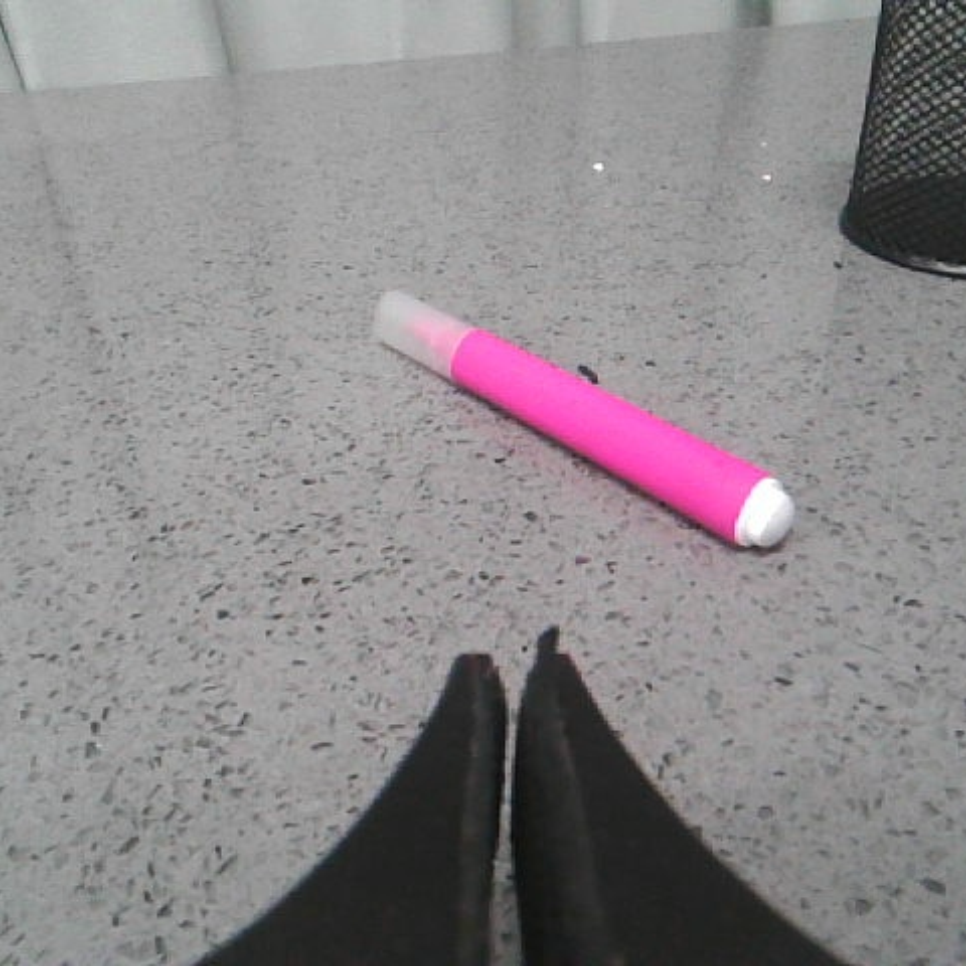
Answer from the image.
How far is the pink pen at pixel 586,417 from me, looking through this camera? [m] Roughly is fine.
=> The camera is 0.23 m from the pink pen at pixel 586,417.
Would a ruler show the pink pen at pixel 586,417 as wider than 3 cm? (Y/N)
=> N
